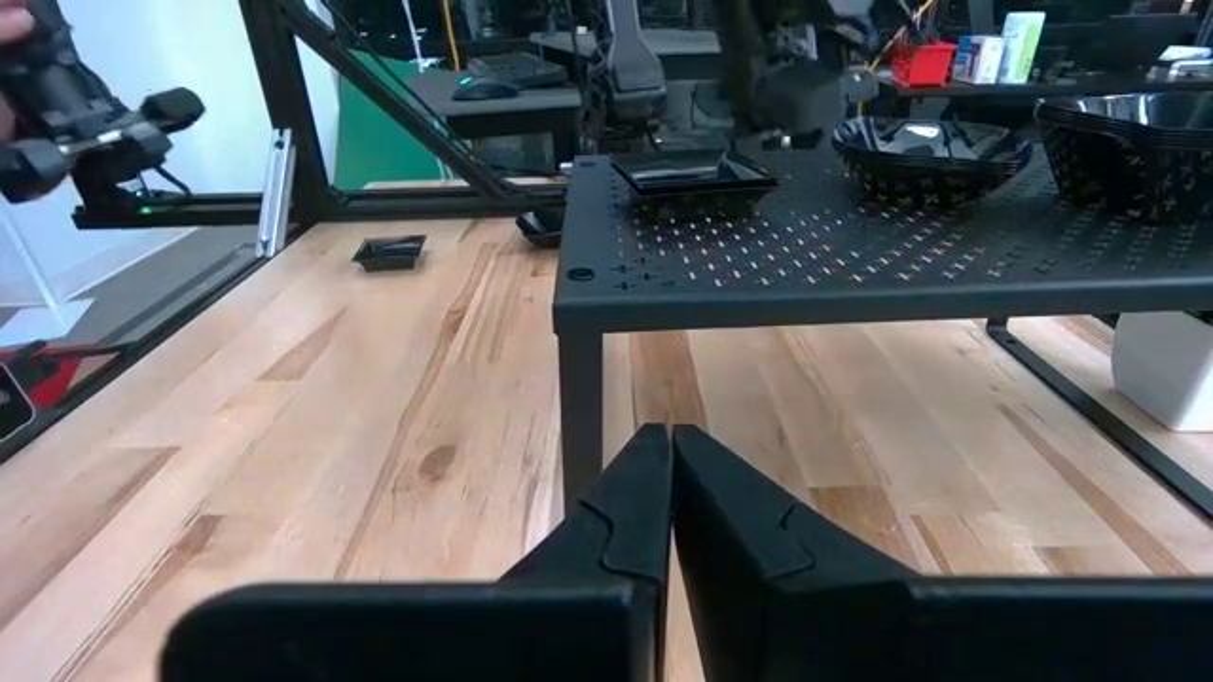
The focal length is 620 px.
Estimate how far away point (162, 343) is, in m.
0.46
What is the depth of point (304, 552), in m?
0.28
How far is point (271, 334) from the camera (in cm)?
46.9
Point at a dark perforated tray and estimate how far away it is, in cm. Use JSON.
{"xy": [831, 258], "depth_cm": 22.0}
